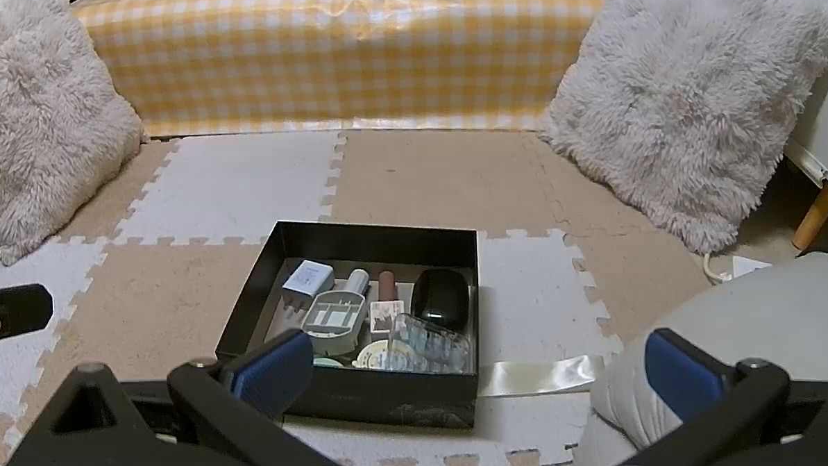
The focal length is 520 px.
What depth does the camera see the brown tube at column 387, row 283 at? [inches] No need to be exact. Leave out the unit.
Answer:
19
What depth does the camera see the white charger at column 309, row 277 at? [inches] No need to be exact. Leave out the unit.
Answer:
19
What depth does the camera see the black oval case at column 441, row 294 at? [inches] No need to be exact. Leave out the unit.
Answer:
18
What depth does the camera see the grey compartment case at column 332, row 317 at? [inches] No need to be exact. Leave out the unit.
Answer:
17
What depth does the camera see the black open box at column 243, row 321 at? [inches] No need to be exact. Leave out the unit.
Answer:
15
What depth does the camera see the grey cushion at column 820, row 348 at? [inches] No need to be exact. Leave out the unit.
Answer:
11
